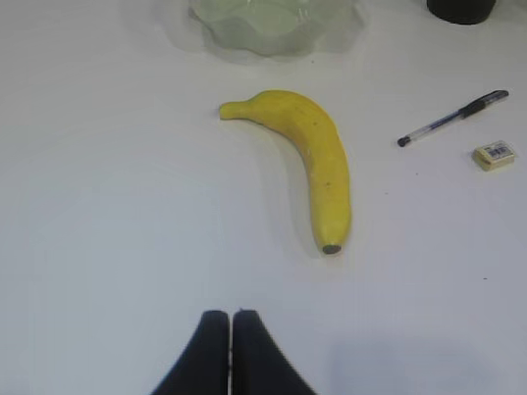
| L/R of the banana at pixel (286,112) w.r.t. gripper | Right. |
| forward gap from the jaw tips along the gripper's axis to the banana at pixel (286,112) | 363 mm. |
